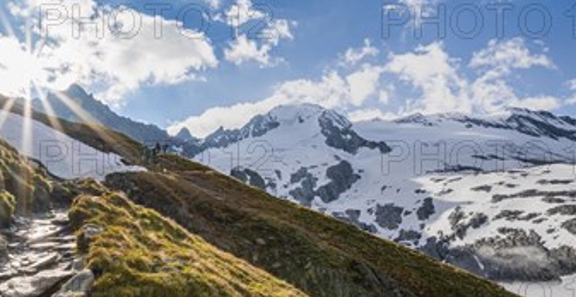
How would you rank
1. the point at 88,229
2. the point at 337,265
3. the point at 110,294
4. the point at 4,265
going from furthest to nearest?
the point at 337,265, the point at 88,229, the point at 4,265, the point at 110,294

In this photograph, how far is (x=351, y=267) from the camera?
33.0 metres

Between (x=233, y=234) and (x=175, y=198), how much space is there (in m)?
6.07

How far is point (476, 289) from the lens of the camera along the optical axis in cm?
4246

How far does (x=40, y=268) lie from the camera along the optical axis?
13960 millimetres

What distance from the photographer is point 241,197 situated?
1932 inches

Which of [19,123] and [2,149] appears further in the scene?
[19,123]

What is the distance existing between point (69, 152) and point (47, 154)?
342cm

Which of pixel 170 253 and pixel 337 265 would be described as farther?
pixel 337 265

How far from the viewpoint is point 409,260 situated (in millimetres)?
44898

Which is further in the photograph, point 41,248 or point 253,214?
point 253,214

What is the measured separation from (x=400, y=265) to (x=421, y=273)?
1.67 m

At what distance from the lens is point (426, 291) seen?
39611mm

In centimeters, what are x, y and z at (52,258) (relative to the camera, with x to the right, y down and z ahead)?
(-774, 365, 1472)

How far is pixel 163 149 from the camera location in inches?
2826

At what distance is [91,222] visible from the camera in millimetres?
18276

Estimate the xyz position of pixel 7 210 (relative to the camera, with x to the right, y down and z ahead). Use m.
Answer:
(-11.28, 2.56, 17.70)

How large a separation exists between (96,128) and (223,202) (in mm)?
41168

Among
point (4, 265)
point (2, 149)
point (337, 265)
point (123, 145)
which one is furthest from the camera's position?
point (123, 145)

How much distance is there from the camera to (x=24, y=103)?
6782cm

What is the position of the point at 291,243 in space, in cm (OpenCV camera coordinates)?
(4, 646, 3330)

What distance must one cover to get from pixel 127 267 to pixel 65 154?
31.7 meters

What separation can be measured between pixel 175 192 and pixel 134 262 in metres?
24.5
